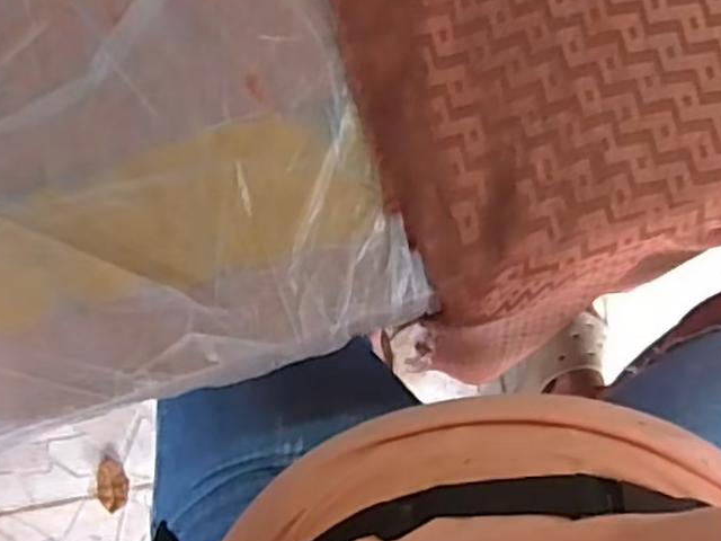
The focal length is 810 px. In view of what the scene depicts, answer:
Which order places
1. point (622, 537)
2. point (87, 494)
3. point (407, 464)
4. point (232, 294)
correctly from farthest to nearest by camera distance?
point (87, 494) > point (232, 294) > point (407, 464) > point (622, 537)

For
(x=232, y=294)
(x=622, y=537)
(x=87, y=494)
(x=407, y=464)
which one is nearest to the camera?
(x=622, y=537)

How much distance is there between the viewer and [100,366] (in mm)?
409

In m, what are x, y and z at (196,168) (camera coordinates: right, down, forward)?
(-0.079, -0.048, 0.418)

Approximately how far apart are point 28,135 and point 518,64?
24.6 cm

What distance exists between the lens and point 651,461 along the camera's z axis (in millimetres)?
318

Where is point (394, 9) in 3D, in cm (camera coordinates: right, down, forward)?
(1.9, -12.7, 41.7)

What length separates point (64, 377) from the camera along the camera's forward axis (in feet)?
1.346

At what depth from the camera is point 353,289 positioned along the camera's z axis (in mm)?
397

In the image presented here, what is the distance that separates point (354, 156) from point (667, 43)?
0.544 feet

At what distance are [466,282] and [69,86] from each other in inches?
8.69

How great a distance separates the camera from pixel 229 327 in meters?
0.403

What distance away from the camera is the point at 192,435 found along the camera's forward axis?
0.538 m

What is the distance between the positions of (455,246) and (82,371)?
0.629 ft

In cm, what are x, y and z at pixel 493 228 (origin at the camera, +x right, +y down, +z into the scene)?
(6.6, -2.0, 39.2)

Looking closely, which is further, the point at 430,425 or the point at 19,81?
the point at 19,81

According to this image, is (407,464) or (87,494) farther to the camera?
(87,494)

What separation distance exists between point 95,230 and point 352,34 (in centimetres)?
15.9

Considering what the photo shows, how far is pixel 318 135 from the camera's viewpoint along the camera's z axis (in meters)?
0.412

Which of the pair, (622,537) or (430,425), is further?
(430,425)

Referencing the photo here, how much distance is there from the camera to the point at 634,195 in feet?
1.275

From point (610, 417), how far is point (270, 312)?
0.169 meters

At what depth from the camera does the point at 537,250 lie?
0.393 meters
